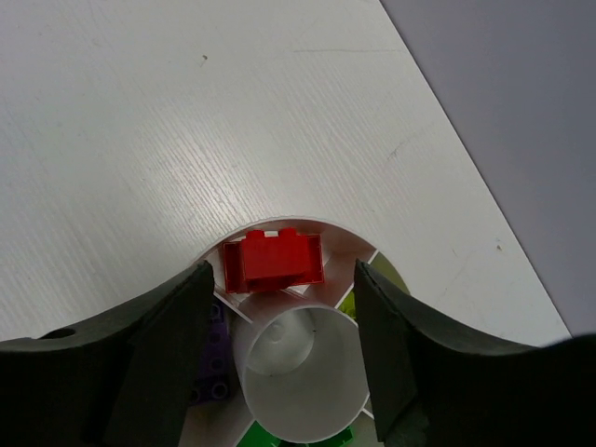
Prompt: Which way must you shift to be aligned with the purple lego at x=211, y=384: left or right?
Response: left

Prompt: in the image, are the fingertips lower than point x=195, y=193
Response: yes

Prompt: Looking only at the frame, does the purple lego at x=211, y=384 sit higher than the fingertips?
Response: no

